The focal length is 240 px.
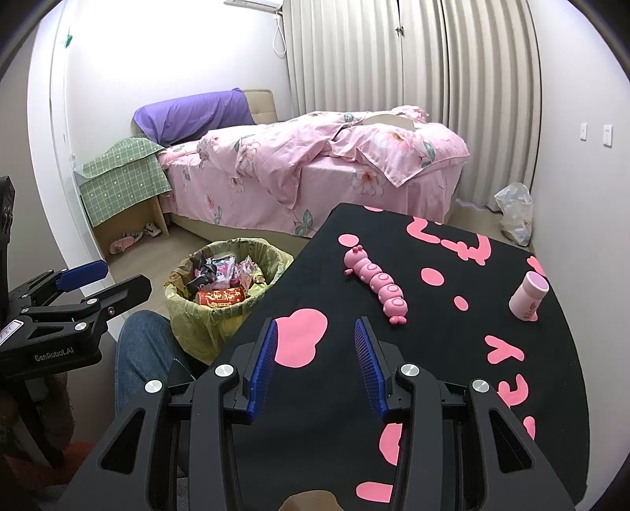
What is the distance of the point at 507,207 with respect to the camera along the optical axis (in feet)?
4.21

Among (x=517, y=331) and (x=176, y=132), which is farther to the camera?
(x=176, y=132)

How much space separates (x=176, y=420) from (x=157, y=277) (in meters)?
1.48

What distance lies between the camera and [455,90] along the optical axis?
58.10 inches

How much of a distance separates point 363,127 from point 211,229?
3.452 ft

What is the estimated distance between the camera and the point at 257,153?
28.06 inches

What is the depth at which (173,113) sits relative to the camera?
147.7 cm

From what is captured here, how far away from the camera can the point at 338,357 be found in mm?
255

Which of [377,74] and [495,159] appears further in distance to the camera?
[377,74]

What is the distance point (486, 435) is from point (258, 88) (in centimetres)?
300.1

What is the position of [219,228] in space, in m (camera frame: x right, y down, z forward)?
(-0.537, -0.199, 1.271)

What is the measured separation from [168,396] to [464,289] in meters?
0.40

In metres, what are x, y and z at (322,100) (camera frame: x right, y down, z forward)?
(0.078, -1.843, 2.295)

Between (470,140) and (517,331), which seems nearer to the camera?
(517,331)

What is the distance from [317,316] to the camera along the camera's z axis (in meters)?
0.30

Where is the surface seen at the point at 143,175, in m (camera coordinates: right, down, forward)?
(-1.197, -0.617, 1.294)

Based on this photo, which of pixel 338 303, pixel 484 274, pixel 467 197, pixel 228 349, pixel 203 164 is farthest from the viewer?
pixel 467 197

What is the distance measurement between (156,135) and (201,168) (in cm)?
90.1

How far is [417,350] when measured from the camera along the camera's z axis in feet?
0.85

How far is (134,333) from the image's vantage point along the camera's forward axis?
1.026 ft

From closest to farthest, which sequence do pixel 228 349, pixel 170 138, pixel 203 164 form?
1. pixel 228 349
2. pixel 203 164
3. pixel 170 138

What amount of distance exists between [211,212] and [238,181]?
0.38 m

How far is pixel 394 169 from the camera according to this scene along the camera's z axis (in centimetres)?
53.2
